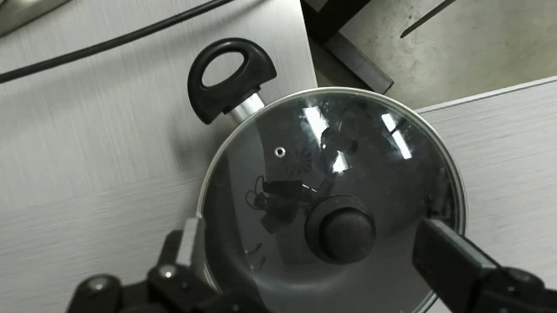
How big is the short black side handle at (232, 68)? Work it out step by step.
Actual size: about 8.1 cm
Opposite edges: (189, 99), (261, 48)
Apparent size = sqrt((261 - 189)^2 + (99 - 48)^2) = 88 px
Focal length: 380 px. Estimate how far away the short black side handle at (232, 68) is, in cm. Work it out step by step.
Distance = focal length * actual size / apparent size = 380 * 8.1 / 88 = 35.0 cm
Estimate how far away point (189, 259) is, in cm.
12.5
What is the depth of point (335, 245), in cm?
30.3
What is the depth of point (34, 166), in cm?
46.6
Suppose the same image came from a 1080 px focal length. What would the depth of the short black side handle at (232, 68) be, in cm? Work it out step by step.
Distance = focal length * actual size / apparent size = 1080 * 8.1 / 88 = 99.4 cm
